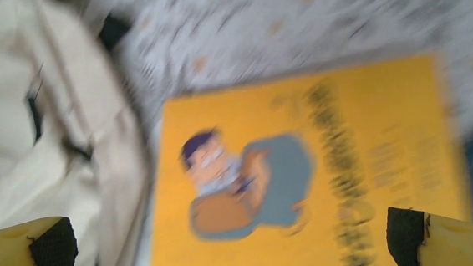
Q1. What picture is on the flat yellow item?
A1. a cartoon person

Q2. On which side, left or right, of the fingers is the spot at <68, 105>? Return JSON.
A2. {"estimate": "left"}

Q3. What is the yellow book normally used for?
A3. reading

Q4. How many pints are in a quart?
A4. two pints

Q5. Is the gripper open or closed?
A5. open

